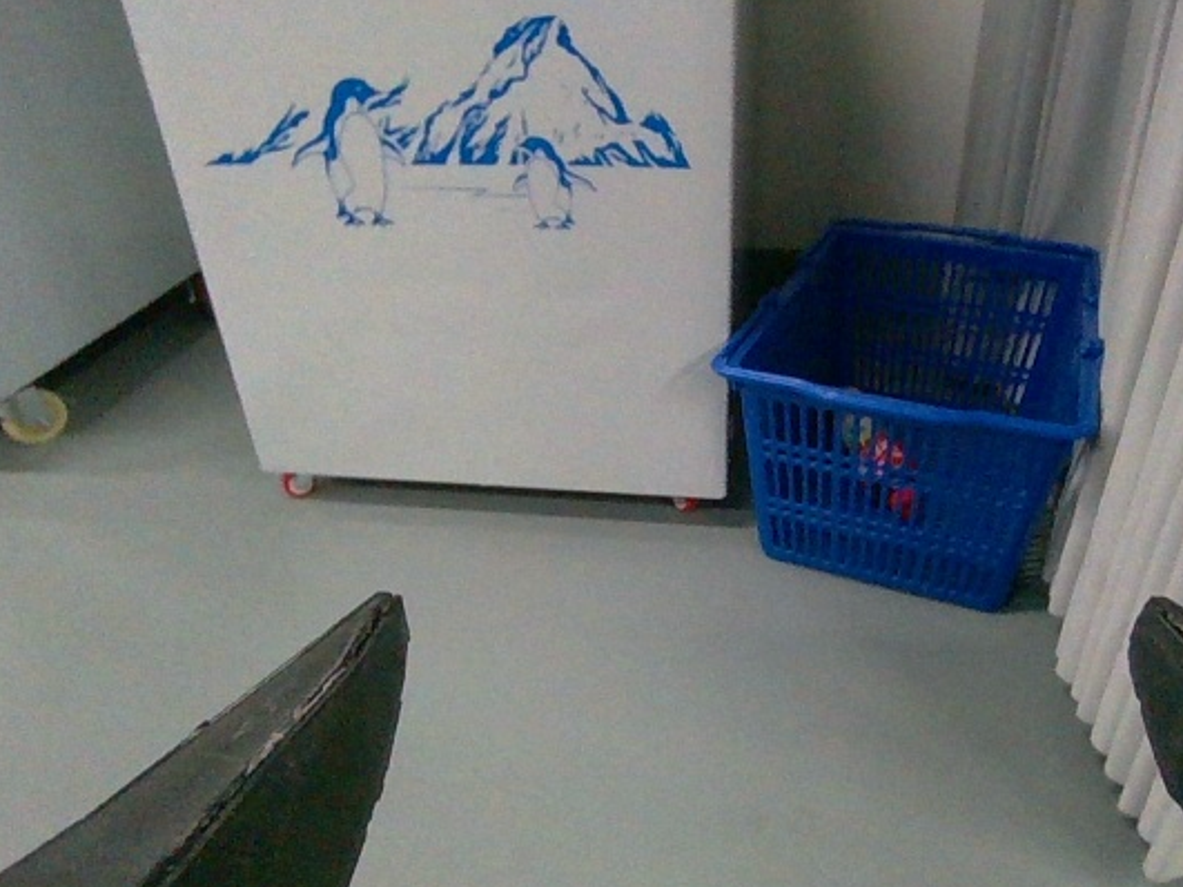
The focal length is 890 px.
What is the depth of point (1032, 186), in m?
0.996
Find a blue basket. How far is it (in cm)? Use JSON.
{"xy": [918, 375], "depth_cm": 111.0}
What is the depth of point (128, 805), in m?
0.069
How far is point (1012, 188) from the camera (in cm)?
102.7
